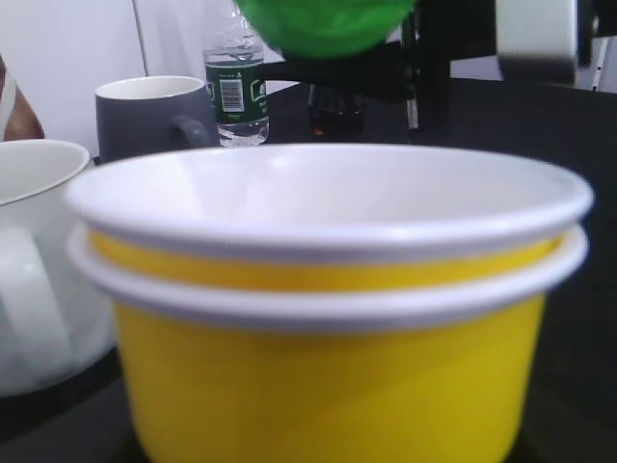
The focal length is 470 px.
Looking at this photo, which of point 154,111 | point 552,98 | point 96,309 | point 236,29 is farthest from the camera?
point 552,98

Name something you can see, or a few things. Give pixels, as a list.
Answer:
- cup (329, 318)

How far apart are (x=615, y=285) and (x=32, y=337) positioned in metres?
0.28

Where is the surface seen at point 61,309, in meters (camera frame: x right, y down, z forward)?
(-0.088, 0.033, 0.170)

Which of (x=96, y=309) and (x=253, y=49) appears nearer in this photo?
(x=96, y=309)

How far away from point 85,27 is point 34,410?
0.34 meters

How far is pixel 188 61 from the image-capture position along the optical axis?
50.1 centimetres

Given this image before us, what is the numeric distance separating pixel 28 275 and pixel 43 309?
0.043 feet

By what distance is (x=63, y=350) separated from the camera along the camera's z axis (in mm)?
173

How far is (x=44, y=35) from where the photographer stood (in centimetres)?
38.9

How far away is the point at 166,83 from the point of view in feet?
1.14

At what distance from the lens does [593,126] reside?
0.49 metres

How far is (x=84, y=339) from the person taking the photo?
0.591 feet

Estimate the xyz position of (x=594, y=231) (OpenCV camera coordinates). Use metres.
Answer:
(0.183, 0.010, 0.307)

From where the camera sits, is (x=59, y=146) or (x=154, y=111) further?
(x=154, y=111)

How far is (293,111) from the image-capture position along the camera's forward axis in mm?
540

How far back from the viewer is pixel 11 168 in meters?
0.21

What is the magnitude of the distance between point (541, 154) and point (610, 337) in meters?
0.24
